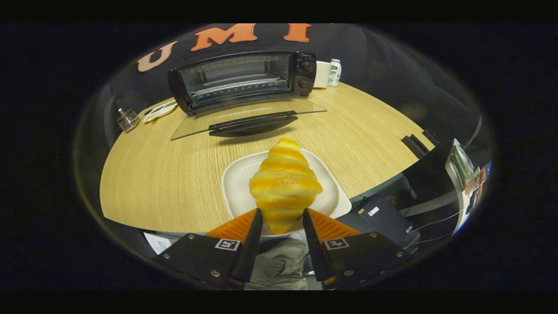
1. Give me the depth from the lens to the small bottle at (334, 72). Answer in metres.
0.467m
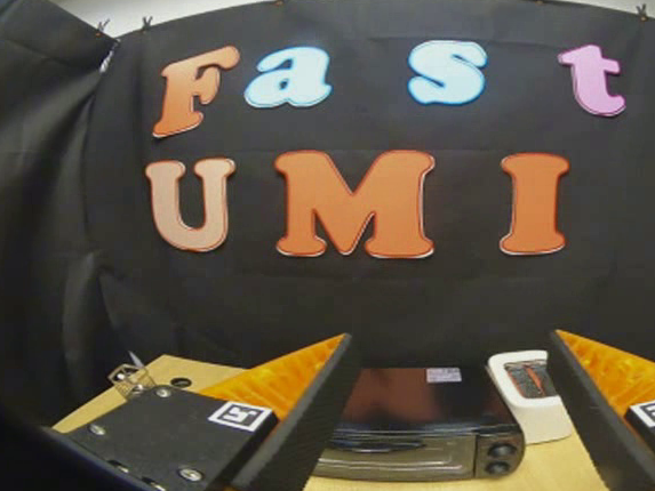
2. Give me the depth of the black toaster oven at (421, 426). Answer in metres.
0.477m
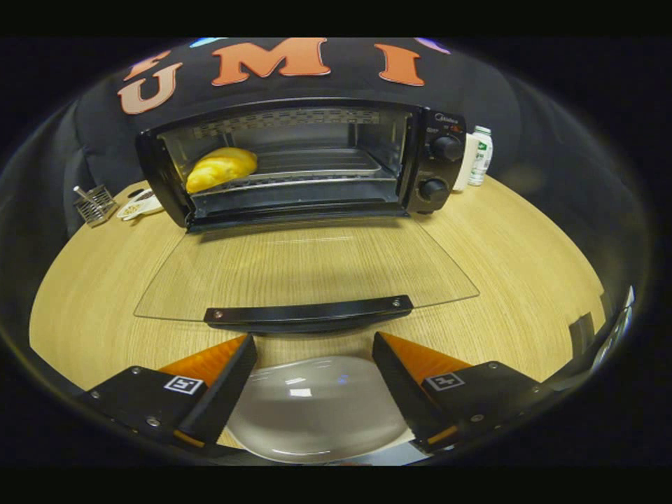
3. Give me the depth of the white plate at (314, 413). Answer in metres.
0.125m
